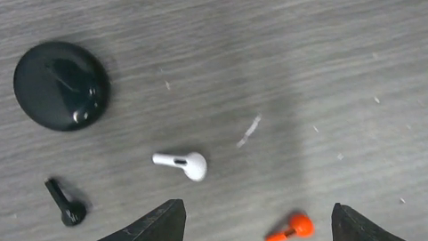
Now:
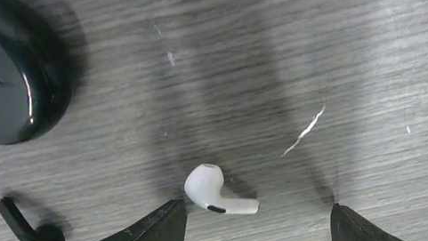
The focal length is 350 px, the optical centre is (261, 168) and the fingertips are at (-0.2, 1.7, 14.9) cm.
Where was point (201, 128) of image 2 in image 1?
[184, 129]
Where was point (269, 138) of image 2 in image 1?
[227, 135]
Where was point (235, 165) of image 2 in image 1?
[205, 155]
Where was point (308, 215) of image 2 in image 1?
[257, 194]
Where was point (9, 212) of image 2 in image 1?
[53, 187]
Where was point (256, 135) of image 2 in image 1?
[219, 133]
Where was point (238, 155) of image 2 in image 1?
[207, 147]
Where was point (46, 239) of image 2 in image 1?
[75, 208]
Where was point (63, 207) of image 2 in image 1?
[89, 188]
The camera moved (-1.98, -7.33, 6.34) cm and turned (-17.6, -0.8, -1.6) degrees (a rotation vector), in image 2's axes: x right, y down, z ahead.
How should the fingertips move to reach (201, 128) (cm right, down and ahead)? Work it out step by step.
Match in image 1: (184, 129)
Lens distortion: small
Without the rotation = (184, 129) rotated by (17.6, 0.8, 1.6) degrees = (185, 10)
Disparity in y = 10 − 128 = -118 px
Pixels from centre = 10 − 168 = -158 px
Depth = (focal length × move down − pixels from centre × move ahead) ÷ disparity = (350 × (-7.33) − (-158) × 6.34) ÷ (-118) = (-2565.5 − (-1001.72)) ÷ (-118) = -1563.78 ÷ (-118) = 13.3 cm
Right of the camera = (x − centre x) × depth ÷ focal length = (201 − 261) × 13.3 ÷ 350 = -2.3 cm
Down from the camera = (y − centre y) × depth ÷ focal length = (128 − 168) × 13.3 ÷ 350 = -1.5 cm
Offset = (right, down, depth) − fingertips = (-2.3, -1.5, 13.3) − (-0.2, 1.7, 14.9) = (-2.1, -3.2, -1.6) cm
If I closed now, would that point be between the fingertips? no
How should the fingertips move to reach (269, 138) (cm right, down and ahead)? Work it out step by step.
Match in image 1: (227, 135)
Lens distortion: small
Without the rotation = (227, 135) rotated by (17.6, 0.8, 1.6) degrees = (232, 19)
Disparity in y = 19 − 138 = -119 px
Pixels from centre = 19 − 168 = -149 px
Depth = (focal length × move down − pixels from centre × move ahead) ÷ disparity = (350 × (-7.33) − (-149) × 6.34) ÷ (-119) = (-2565.5 − (-944.66)) ÷ (-119) = -1620.84 ÷ (-119) = 13.6 cm
Right of the camera = (x − centre x) × depth ÷ focal length = (269 − 261) × 13.6 ÷ 350 = 0.3 cm
Down from the camera = (y − centre y) × depth ÷ focal length = (138 − 168) × 13.6 ÷ 350 = -1.2 cm
Offset = (right, down, depth) − fingertips = (0.3, -1.2, 13.6) − (-0.2, 1.7, 14.9) = (0.5, -2.9, -1.3) cm
If I closed now, would that point be between the fingertips? no
